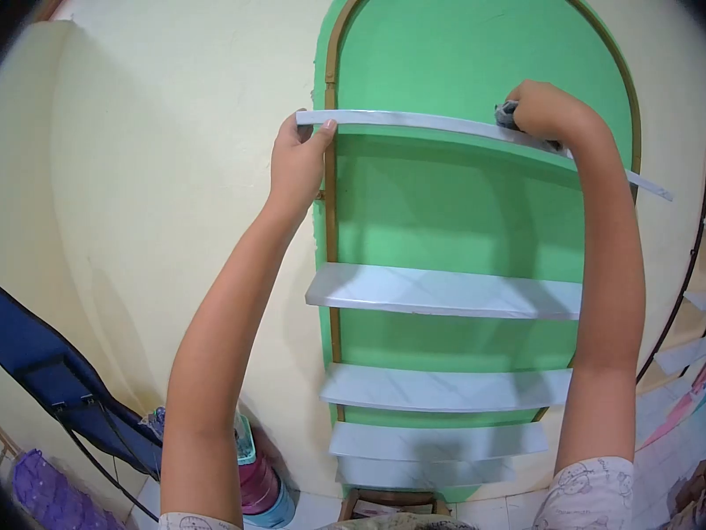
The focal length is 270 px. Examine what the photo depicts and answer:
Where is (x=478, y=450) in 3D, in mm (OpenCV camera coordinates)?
(349, 517, 567)

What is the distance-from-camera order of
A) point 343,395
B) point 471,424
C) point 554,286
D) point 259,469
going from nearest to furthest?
point 554,286, point 343,395, point 471,424, point 259,469

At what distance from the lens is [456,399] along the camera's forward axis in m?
0.449

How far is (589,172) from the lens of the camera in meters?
0.137

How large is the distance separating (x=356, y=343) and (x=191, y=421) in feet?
1.297

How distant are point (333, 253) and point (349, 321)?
161 mm

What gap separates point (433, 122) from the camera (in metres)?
0.259

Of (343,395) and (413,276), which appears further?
(343,395)

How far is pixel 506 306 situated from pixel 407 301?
0.149 meters

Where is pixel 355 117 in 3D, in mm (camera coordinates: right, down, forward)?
(2, -165, 271)

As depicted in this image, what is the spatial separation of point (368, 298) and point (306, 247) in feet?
0.763

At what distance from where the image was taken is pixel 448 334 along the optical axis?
50.8 centimetres

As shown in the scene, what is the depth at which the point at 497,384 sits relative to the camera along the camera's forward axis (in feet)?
1.536

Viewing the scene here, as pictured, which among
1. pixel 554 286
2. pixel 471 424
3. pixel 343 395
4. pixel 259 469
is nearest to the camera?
pixel 554 286

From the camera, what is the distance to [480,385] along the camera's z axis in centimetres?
47.0

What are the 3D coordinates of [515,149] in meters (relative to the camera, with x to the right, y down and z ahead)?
(0.259, -0.189, 0.352)

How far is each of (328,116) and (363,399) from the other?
455mm

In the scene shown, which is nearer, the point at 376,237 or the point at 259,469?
the point at 376,237

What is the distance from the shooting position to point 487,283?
0.394m

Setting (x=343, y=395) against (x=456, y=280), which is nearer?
(x=456, y=280)

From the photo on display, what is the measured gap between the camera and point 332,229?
43.4 cm

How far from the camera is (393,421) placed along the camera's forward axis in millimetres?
620

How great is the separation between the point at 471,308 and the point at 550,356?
366 millimetres
